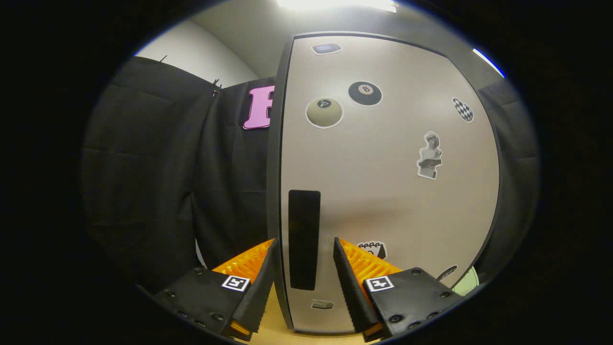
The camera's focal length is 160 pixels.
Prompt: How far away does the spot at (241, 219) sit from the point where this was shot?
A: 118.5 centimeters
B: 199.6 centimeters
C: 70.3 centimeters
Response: C

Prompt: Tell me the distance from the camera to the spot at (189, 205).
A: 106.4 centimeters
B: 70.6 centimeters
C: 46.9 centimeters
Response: B

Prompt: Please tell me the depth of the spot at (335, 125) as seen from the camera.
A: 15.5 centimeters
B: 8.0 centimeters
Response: A

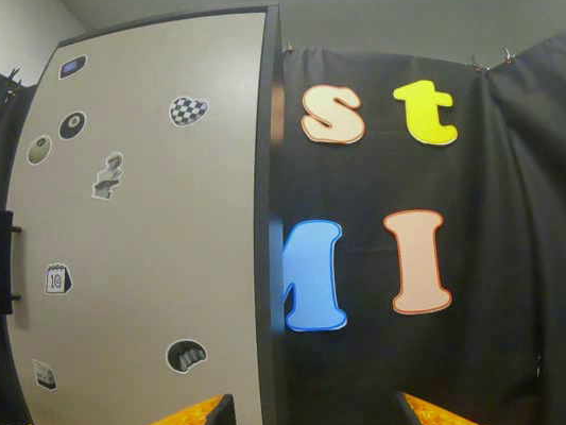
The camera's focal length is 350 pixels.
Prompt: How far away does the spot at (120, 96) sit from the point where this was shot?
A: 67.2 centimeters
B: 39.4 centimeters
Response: B

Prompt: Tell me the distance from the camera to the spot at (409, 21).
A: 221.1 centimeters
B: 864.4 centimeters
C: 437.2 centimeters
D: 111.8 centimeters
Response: D

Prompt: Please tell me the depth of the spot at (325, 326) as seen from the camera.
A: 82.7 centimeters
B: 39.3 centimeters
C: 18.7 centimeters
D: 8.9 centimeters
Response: A

